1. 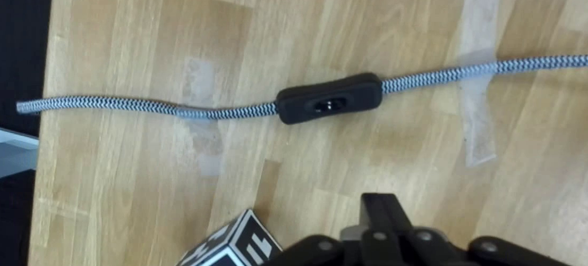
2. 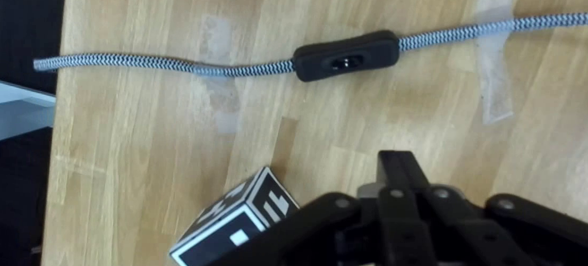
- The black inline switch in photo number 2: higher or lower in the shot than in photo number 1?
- Higher.
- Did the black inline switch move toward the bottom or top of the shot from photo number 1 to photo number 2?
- Top.
